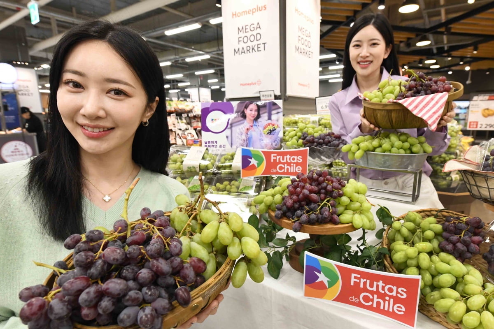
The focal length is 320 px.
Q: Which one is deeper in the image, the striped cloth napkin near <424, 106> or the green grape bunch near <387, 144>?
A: the green grape bunch
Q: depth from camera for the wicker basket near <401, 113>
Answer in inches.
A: 41.5 inches
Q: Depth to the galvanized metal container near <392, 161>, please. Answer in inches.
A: 44.1 inches
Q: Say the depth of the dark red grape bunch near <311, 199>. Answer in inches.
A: 35.1 inches
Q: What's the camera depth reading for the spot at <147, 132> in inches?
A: 40.9 inches
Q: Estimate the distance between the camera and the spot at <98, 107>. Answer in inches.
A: 30.9 inches
